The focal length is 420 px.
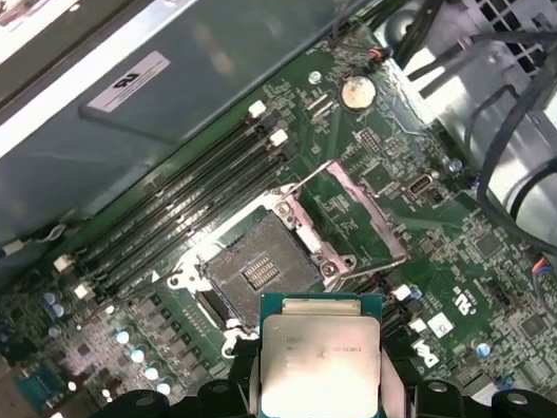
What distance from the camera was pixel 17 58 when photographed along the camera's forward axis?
11.1cm

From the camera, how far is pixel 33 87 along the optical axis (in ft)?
0.369

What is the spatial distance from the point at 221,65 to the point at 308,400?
0.472ft

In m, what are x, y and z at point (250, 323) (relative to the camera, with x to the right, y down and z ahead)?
(-0.017, 0.071, 0.262)

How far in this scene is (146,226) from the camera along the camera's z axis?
0.867ft

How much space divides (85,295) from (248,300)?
0.101m

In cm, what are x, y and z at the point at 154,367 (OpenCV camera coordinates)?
(-7.8, 10.0, 26.8)

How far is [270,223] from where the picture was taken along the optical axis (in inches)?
10.06

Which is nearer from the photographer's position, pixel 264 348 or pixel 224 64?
pixel 264 348

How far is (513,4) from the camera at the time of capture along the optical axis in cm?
22.0

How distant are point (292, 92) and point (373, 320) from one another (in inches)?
6.17

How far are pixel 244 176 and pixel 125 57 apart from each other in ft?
0.495

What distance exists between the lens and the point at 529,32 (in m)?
0.223

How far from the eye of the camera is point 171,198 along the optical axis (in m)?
0.260

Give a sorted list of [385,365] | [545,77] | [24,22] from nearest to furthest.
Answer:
1. [385,365]
2. [545,77]
3. [24,22]

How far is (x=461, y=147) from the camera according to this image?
0.258 m
